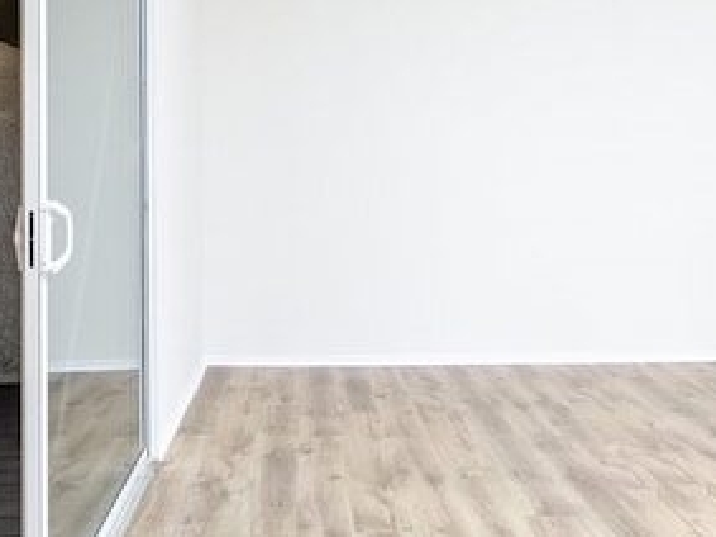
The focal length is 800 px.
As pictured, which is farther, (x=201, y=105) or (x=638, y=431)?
(x=201, y=105)

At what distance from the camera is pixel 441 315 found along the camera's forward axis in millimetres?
4777

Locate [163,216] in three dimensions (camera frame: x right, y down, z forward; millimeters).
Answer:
(-812, -223, 3464)

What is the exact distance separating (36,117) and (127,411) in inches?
53.5

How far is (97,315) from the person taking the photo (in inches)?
99.7

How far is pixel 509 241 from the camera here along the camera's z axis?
4717 millimetres

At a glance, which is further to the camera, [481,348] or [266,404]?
[481,348]

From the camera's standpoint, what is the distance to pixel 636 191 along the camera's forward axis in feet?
15.2

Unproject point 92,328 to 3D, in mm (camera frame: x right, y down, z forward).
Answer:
(-782, 175, 2465)

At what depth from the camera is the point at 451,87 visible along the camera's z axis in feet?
15.4

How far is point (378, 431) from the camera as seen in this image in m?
3.49

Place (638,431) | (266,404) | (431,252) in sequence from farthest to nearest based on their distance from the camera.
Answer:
(431,252) → (266,404) → (638,431)

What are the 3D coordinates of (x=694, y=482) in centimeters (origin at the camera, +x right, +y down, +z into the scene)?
(120, 76, 274)

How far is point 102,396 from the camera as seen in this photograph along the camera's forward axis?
102 inches

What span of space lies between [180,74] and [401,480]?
2241 mm

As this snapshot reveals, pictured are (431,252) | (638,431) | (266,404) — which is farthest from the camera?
(431,252)

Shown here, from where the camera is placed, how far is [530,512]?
2544mm

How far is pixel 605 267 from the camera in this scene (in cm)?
466

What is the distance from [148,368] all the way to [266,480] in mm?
670

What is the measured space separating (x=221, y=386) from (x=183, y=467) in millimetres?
1293

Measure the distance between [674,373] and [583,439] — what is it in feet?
4.44

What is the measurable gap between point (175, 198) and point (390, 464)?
5.35 ft

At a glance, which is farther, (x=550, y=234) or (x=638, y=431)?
(x=550, y=234)
